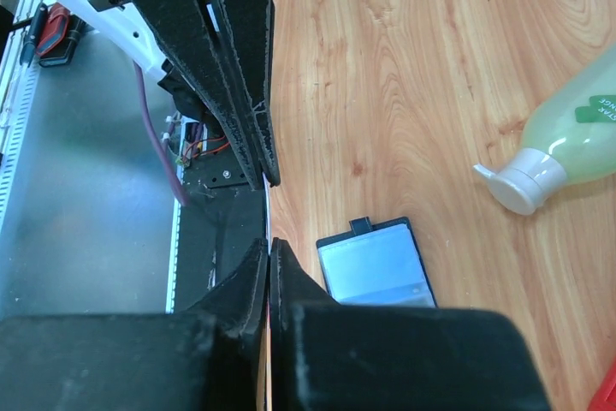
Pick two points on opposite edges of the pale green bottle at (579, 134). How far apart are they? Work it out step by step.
Actual span ≈ 8.6 cm
Edge pixels: (548, 97), (612, 173)
Span in the image = sqrt((612 - 548)^2 + (173 - 97)^2) = 99 px
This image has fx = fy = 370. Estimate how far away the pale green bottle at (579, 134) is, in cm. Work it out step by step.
Depth = focal length * actual span / span in the image = 370 * 8.6 / 99 = 32.1 cm
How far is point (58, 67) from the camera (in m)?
0.698
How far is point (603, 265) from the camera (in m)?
0.327
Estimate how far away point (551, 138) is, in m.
0.323
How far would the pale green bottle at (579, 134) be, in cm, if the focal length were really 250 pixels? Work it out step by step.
Depth = focal length * actual span / span in the image = 250 * 8.6 / 99 = 21.7 cm
